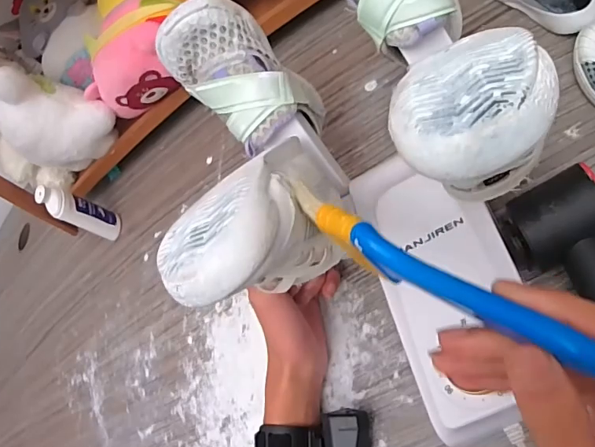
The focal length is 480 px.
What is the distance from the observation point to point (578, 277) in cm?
29.5

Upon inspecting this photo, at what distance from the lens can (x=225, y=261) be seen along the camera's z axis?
0.20m

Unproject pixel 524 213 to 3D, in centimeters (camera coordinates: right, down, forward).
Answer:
(15.2, -0.8, 30.0)

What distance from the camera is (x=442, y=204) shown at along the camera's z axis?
0.33m

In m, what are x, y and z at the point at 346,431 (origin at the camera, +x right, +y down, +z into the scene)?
(0.032, 0.159, 0.346)

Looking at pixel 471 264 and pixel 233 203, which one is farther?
pixel 471 264

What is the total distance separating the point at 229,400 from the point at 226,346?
0.06 m

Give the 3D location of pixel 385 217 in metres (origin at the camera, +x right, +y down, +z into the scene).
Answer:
(0.063, -0.004, 0.344)

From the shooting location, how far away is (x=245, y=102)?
347mm

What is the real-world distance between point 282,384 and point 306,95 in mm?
226

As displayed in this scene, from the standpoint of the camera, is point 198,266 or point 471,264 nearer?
point 198,266

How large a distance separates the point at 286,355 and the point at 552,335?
254 mm

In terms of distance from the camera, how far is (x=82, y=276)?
2.389ft

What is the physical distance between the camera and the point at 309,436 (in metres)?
0.36

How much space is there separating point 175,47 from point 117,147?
0.38 metres

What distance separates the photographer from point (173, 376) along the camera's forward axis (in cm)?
52.9

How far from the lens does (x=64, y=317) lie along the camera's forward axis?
28.44 inches

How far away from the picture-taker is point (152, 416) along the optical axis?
53.2 cm

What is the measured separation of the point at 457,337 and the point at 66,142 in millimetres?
589

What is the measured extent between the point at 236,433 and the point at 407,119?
15.28 inches
